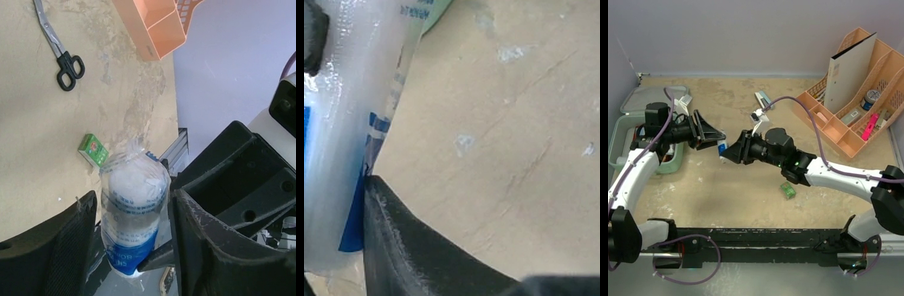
Please tell me whether the wrapped gauze roll @ (351, 77) or the surface at (498, 126) is farther from the camera. the surface at (498, 126)
When you look at this photo, can you tell me which of the two, the surface at (566, 248) or the surface at (414, 101), is positioned farther away from the camera that took it? the surface at (414, 101)
Which is the closer of the two, the surface at (454, 131) or the surface at (331, 146)? the surface at (331, 146)
how far away is the surface at (458, 15) from the camera in this shot about 40.3 cm
